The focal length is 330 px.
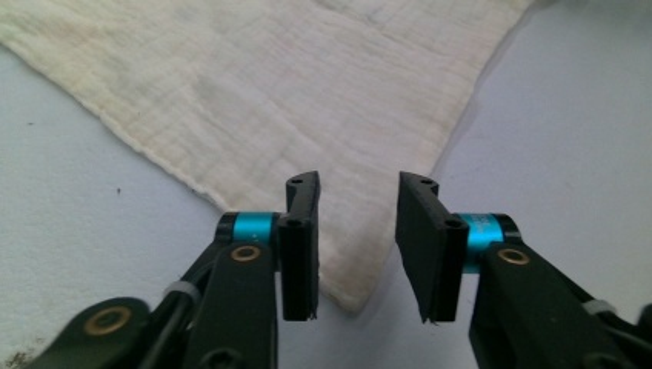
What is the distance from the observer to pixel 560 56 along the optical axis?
0.20 metres

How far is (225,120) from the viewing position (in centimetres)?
15.9

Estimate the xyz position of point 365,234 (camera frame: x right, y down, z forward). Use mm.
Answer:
(16, 20, 134)

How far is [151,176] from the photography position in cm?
14.0

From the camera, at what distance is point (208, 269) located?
0.237 feet

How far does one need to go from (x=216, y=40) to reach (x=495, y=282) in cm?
18.6

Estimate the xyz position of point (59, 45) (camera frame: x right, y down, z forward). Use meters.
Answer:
(-0.144, -0.075, 0.178)

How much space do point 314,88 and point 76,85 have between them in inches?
4.65

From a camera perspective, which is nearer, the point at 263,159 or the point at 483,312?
the point at 483,312

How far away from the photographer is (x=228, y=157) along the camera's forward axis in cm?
14.8

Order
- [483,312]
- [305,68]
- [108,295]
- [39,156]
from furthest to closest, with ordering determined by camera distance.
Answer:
[305,68] > [39,156] > [108,295] > [483,312]

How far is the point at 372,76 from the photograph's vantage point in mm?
182

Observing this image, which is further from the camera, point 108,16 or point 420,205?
point 108,16

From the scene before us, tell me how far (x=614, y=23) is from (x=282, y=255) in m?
0.29

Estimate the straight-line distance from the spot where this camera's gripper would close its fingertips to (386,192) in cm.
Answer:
3.5

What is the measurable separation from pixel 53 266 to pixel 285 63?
13.8 centimetres

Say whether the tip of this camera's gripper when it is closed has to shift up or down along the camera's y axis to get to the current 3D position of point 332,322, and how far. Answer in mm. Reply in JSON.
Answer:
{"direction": "down", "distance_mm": 40}

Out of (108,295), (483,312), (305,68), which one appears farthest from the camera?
(305,68)

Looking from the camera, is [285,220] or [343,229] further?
[343,229]

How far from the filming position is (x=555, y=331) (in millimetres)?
50

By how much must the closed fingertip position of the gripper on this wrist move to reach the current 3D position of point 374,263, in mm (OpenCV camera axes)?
(9, 23, 14)

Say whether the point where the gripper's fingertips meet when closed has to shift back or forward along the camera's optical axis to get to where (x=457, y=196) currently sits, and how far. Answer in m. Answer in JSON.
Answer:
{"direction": "forward", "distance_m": 0.033}

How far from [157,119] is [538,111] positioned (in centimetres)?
19.5

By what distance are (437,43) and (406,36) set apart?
19mm

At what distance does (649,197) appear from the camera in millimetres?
154

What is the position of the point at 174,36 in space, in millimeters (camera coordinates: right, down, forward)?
(-86, -84, 188)

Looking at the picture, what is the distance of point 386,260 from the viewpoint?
0.423 ft
